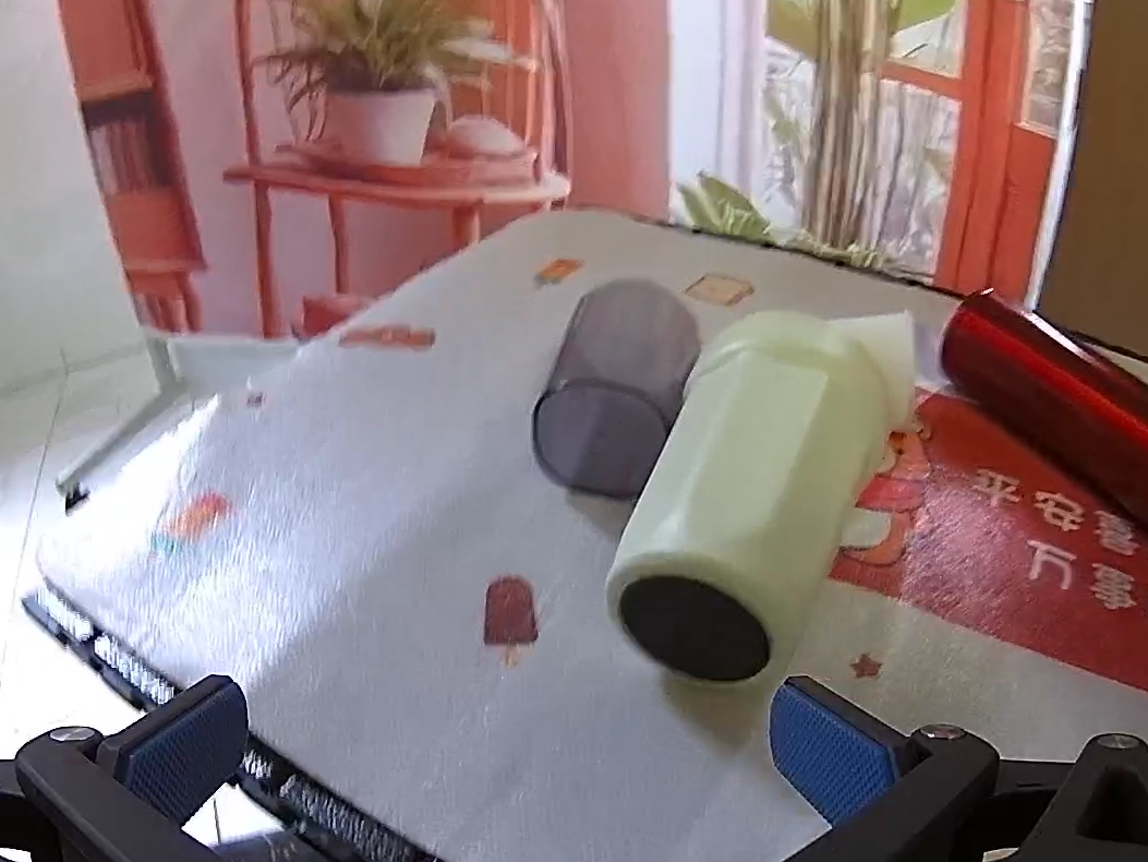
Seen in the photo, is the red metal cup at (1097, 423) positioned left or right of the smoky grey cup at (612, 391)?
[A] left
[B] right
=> B
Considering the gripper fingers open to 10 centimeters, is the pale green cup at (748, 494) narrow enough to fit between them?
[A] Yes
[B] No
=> A
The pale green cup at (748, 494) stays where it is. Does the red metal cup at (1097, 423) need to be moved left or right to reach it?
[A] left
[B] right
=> A
